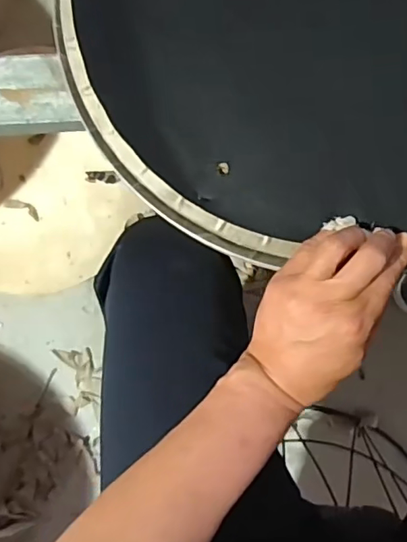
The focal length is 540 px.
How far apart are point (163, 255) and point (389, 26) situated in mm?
276

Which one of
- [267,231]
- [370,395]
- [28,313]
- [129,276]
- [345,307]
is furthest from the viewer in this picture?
[28,313]

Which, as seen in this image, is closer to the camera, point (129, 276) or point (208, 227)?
point (208, 227)

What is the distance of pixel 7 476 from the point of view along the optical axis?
1.067 metres

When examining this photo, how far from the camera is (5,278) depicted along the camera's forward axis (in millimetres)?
1070

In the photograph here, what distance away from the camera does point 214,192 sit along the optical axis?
44.0cm

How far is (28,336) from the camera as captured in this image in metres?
1.050

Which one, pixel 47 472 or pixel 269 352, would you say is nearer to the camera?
pixel 269 352

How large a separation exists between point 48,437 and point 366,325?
81.5cm

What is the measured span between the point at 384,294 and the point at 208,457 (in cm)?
16.6

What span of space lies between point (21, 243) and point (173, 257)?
0.669 metres

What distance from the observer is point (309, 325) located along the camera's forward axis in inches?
14.75

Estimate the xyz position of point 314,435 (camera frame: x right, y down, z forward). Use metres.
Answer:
(0.203, 0.294, 0.954)

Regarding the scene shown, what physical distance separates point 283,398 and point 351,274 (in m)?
0.105

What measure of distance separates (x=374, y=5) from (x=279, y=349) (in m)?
0.299

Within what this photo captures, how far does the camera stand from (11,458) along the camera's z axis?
1.070 metres

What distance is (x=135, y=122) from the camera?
0.446 meters

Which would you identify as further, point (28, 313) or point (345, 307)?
point (28, 313)

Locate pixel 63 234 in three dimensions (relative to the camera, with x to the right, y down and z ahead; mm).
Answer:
(-262, -71, 1055)

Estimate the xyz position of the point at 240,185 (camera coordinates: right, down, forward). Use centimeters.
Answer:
(3.2, -7.1, 43.6)

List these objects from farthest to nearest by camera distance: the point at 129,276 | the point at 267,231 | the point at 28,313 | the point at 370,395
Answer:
the point at 28,313, the point at 370,395, the point at 129,276, the point at 267,231

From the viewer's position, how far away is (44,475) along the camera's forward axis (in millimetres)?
1026

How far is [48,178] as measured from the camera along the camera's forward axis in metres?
1.058
